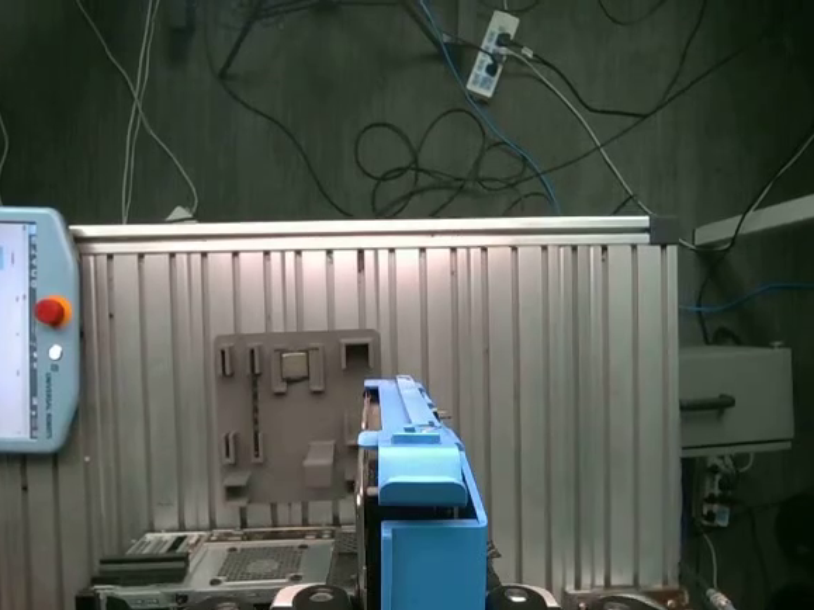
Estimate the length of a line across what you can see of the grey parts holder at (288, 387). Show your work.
Real size: about 21.5 cm
Edge pixels: (296, 333), (302, 501)
Apparent size = sqrt((302 - 296)^2 + (501 - 333)^2) = 168 px
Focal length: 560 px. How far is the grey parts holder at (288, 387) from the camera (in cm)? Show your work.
Distance = focal length * real size / apparent size = 560 * 21.5 / 168 = 71.7 cm
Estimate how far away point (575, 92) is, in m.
1.567
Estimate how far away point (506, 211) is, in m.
1.573
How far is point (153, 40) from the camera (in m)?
1.527
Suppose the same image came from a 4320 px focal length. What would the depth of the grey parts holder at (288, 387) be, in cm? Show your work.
Distance = focal length * real size / apparent size = 4320 * 21.5 / 168 = 552.9 cm
